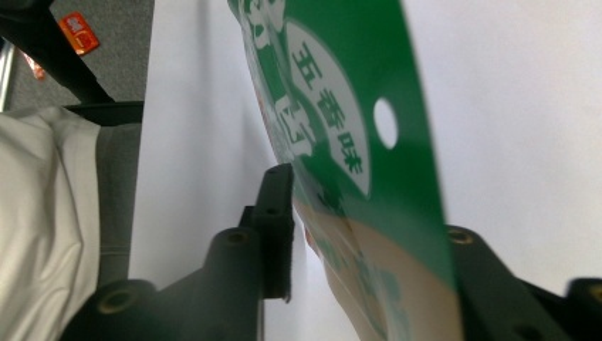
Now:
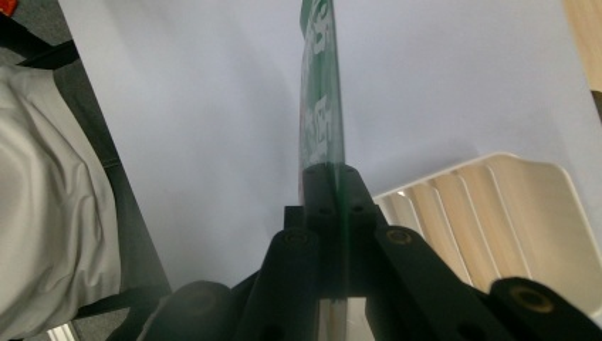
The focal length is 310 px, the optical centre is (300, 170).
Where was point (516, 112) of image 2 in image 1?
out of view
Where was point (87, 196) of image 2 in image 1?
[63, 288]
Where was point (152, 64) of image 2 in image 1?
[216, 177]
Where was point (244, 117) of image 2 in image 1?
[303, 278]
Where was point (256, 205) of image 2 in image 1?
out of view
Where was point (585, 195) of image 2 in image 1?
out of view
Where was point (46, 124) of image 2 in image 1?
[63, 185]
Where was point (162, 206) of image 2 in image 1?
out of view
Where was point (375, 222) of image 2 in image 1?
on the gripper
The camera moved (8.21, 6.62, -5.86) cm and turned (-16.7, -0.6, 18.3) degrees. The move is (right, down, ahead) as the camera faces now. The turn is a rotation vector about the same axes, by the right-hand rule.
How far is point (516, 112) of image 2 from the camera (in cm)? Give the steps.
Same point in image 1: out of view, so can't triangulate
Estimated depth ~ 31.8 cm
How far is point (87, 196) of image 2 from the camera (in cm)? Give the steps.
Same point in image 1: (63, 288)
Lens distortion: small
Without the rotation = (63, 288) rotated by (16.7, 0.6, -18.3) degrees = (120, 253)
Disparity in y = 253 - 196 = 57 px
Pixels from centre = 253 - 170 = 83 px
Depth = (focal length * move down - pixels from centre * move ahead) / disparity = (310 * 6.62 - 83 * (-5.86)) / 57 = (2052.2 - (-486.38)) / 57 = 2538.58 / 57 = 44.5 cm
